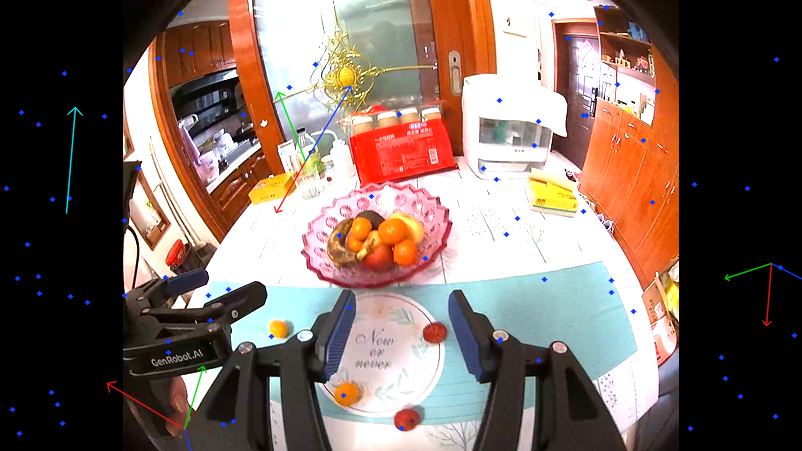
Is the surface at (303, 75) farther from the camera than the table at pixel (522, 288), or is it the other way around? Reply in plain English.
Ranking the surface at (303, 75) and the table at pixel (522, 288) by depth, the farther comes out as the surface at (303, 75).
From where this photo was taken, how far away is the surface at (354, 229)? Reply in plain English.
The distance between the lens and the surface at (354, 229) is 14.8 inches.
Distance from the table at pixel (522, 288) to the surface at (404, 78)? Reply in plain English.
The surface at (404, 78) and the table at pixel (522, 288) are 26.9 inches apart.
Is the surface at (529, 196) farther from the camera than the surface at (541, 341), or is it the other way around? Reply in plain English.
Between the surface at (541, 341) and the surface at (529, 196), the one that lies farther from the camera is the surface at (529, 196).
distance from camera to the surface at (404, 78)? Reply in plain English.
The depth of the surface at (404, 78) is 21.6 inches.
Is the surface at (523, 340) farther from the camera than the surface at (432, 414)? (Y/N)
Y
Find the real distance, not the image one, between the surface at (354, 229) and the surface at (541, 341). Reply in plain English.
The vector from the surface at (354, 229) to the surface at (541, 341) has a length of 14.6 inches.
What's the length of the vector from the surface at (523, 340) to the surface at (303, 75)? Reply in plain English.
The surface at (303, 75) lies at a distance from the surface at (523, 340) of about 36.8 inches.
